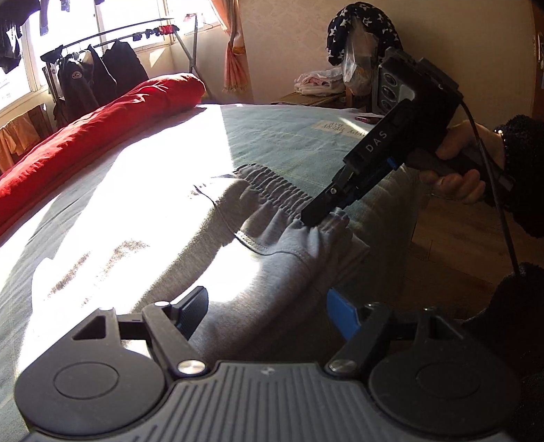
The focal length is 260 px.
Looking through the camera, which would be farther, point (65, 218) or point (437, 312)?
point (65, 218)

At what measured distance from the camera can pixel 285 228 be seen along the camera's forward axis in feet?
0.77

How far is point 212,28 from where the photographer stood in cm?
181.4

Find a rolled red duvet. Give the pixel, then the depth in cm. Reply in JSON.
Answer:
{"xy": [96, 134], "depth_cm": 68.1}

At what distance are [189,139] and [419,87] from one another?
561 mm

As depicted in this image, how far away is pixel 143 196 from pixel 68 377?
0.41m

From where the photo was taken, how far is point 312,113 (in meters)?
0.67

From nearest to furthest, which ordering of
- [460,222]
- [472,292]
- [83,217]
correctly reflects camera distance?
[83,217], [472,292], [460,222]

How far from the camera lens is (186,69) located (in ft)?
7.41

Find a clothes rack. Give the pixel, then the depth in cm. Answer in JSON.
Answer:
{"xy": [96, 72], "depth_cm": 116.6}

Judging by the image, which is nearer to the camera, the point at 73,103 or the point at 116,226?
the point at 116,226

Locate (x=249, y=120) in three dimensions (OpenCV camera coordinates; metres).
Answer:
(-0.061, -0.278, 0.680)

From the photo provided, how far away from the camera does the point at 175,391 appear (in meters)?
0.05

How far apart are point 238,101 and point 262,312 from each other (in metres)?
2.27

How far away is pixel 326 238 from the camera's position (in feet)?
0.70

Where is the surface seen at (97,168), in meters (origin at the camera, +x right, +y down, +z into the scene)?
(-0.494, -0.155, 0.608)

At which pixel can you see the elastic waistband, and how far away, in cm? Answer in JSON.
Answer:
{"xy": [270, 187], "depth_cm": 28.0}

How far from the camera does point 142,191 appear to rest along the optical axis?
1.381 ft

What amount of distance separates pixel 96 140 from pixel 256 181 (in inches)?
28.36

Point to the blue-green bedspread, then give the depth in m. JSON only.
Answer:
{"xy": [291, 134], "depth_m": 0.539}

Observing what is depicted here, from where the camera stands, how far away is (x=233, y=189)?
264 mm
